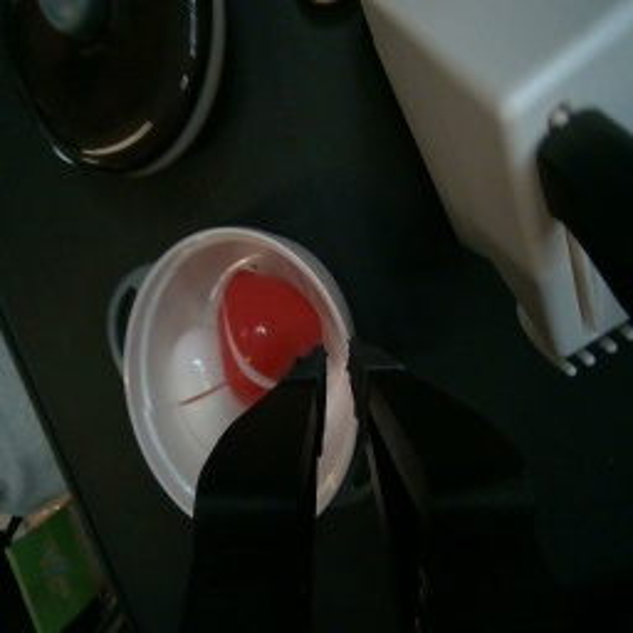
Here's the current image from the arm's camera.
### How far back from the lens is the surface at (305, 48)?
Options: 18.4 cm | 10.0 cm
18.4 cm

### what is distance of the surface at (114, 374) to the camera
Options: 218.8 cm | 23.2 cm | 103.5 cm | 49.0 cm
23.2 cm

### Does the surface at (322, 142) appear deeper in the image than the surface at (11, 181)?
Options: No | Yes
No

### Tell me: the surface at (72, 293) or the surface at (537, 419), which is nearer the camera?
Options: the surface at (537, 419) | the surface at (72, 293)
the surface at (537, 419)

